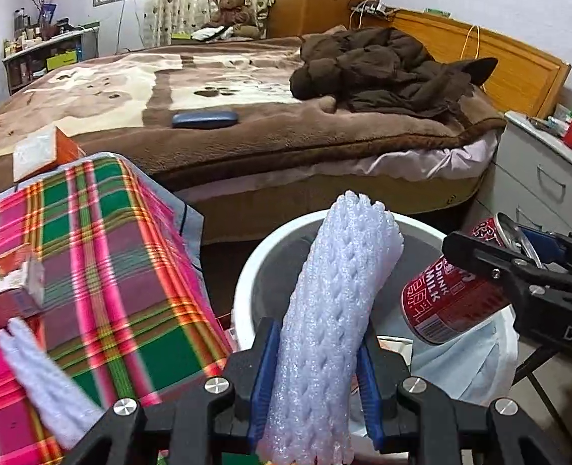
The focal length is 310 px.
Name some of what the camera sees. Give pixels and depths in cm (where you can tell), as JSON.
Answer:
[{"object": "blue case", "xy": [203, 119], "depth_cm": 61.7}, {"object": "white bin", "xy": [247, 282], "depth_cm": 23.3}, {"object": "dark jacket", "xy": [383, 70], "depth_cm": 74.0}, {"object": "foam net sleeve", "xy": [338, 302]}, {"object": "brown blanket", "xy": [238, 121]}]

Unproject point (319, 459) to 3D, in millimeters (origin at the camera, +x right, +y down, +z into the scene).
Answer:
(9, 69, 76)

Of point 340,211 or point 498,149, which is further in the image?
point 498,149

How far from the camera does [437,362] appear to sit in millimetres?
269

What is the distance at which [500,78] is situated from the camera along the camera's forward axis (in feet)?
2.995

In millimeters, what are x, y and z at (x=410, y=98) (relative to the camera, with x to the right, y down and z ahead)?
(335, -377, 755)

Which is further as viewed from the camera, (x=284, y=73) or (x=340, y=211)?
(x=284, y=73)

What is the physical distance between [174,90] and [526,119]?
3.286 feet

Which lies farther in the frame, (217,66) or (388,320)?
(217,66)

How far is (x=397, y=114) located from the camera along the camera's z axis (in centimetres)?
70.5

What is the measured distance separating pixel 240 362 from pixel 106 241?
0.227m

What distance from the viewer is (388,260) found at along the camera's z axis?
0.119 metres

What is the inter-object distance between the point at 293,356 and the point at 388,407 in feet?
0.108

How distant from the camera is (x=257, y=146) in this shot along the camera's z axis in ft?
1.802

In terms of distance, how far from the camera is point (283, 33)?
191.4 centimetres

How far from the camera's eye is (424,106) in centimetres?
74.6

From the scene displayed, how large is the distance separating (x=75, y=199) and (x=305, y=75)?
67.4 cm

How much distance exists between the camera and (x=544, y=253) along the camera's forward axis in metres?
0.143
